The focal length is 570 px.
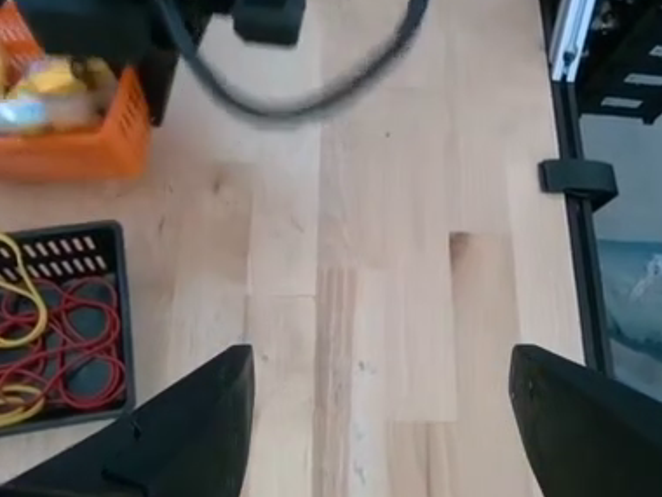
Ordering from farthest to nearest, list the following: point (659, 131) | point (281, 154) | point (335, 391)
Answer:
point (659, 131)
point (281, 154)
point (335, 391)

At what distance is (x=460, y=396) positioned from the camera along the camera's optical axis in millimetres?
364

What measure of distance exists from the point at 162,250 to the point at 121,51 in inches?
6.05

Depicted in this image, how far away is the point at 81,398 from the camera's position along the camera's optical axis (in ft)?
1.108

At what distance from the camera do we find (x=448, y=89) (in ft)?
1.470

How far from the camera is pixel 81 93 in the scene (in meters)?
0.339

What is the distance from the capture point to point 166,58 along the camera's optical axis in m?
0.315

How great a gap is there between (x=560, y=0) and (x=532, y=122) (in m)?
0.128

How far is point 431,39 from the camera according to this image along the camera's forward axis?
464mm

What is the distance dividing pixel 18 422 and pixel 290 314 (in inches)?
6.61

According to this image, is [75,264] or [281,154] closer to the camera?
[75,264]

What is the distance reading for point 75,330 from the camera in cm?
35.0

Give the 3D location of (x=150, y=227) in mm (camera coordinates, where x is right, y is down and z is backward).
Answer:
(-122, -14, -383)

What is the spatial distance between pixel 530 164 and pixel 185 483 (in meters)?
0.411

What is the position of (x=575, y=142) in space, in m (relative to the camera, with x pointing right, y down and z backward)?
(0.192, -0.083, -0.444)

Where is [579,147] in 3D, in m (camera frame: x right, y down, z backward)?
(0.194, -0.079, -0.442)

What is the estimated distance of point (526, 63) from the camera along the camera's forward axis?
0.466m

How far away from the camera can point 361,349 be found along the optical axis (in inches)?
14.50

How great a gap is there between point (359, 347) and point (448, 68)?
0.238 metres

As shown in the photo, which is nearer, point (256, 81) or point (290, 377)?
point (290, 377)

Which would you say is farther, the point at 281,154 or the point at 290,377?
the point at 281,154

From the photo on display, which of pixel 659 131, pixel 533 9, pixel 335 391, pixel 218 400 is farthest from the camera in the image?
pixel 659 131

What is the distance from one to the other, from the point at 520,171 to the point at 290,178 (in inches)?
6.85
